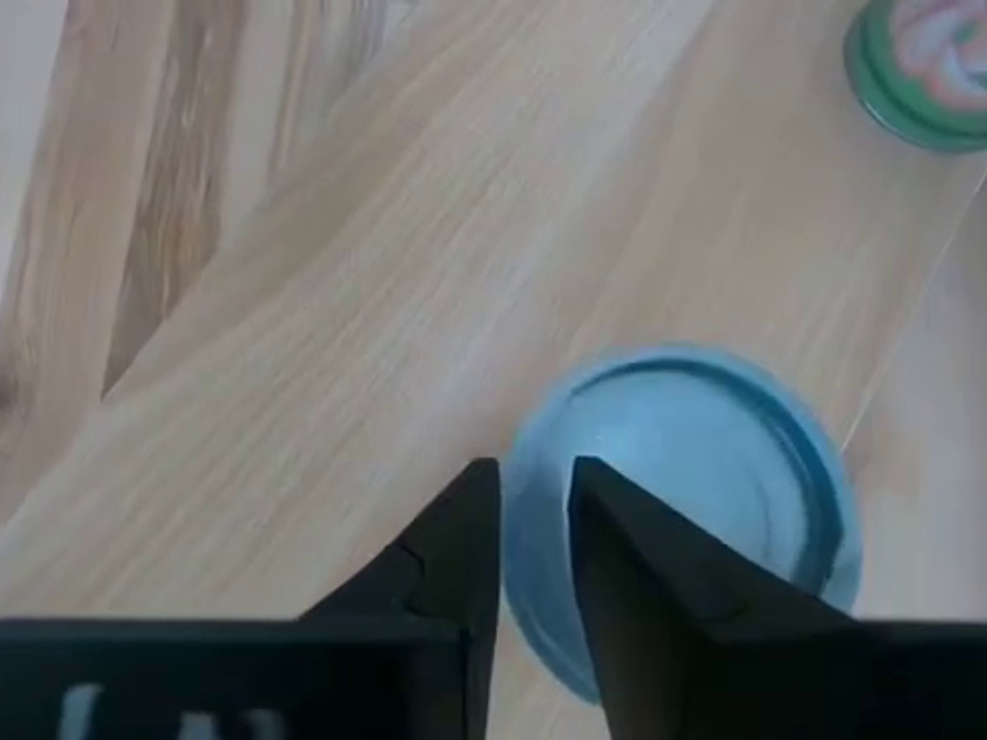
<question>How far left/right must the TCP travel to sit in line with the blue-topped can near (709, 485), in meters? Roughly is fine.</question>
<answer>0.03 to the right</answer>
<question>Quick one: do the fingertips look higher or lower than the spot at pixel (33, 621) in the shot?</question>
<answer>higher</answer>
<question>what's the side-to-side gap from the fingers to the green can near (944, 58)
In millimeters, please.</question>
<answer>136 to the right</answer>
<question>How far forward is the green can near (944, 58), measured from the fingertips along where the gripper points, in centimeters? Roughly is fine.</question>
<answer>13</answer>
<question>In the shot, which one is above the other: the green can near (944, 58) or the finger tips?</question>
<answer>the green can near (944, 58)</answer>
